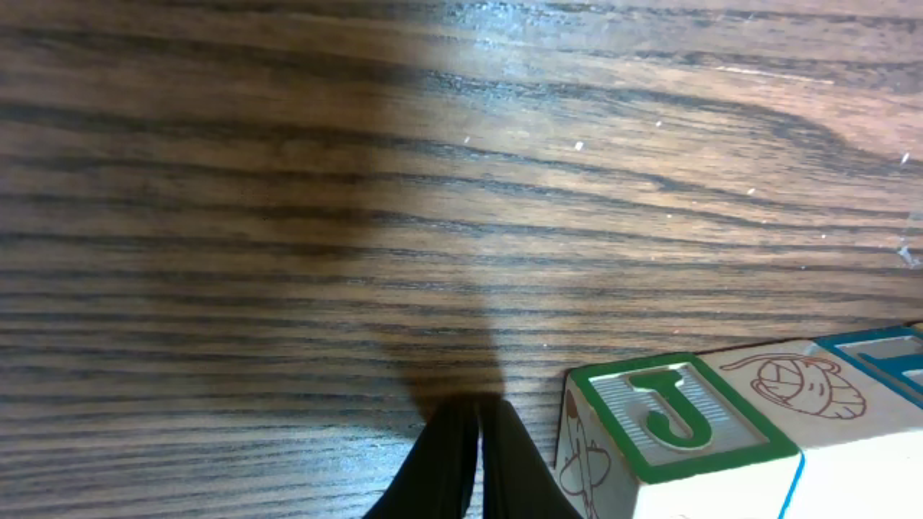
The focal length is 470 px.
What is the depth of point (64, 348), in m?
0.073
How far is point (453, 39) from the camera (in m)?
0.068
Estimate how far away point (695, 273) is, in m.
0.094
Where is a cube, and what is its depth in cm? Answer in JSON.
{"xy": [674, 453], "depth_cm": 7.7}
